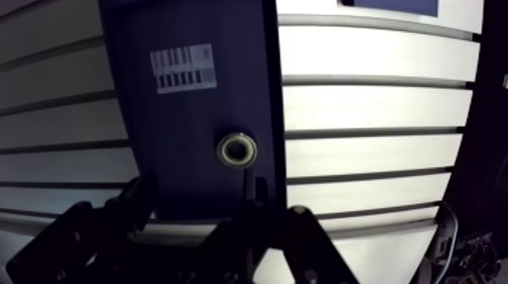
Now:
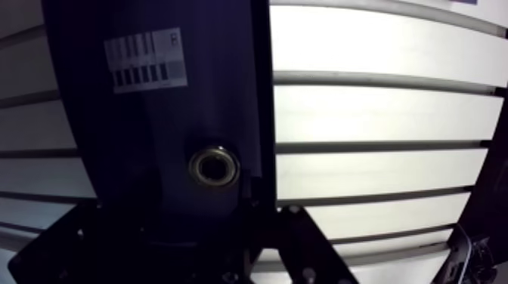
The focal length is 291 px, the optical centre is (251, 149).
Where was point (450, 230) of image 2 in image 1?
[437, 208]
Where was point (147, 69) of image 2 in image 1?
[185, 75]
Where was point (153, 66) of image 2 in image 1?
[190, 73]
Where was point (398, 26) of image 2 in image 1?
[377, 38]
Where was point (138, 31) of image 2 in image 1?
[178, 45]
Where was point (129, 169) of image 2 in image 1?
[167, 155]
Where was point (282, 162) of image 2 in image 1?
[290, 146]
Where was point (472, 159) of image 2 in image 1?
[450, 143]
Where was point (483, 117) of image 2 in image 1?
[456, 107]
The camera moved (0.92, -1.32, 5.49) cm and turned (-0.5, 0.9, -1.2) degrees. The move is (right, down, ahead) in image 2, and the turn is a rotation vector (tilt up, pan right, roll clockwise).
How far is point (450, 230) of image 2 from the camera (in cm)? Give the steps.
In image 1: (437, 208)
Lens distortion: too large to triangulate
Depth ≈ 25.1 cm
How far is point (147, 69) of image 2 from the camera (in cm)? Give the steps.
In image 1: (185, 75)
Lens distortion: too large to triangulate
Depth ≈ 16.3 cm
